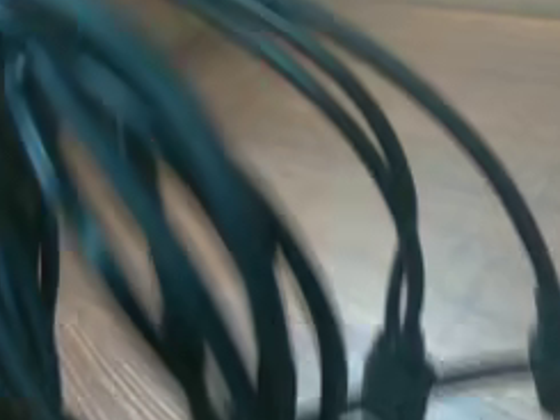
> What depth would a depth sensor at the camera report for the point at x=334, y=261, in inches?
23.7
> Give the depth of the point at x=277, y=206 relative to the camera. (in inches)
27.2
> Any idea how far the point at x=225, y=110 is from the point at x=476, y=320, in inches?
18.2
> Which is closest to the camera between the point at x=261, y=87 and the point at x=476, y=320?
point at x=476, y=320
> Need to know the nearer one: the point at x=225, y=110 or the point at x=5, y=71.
point at x=5, y=71
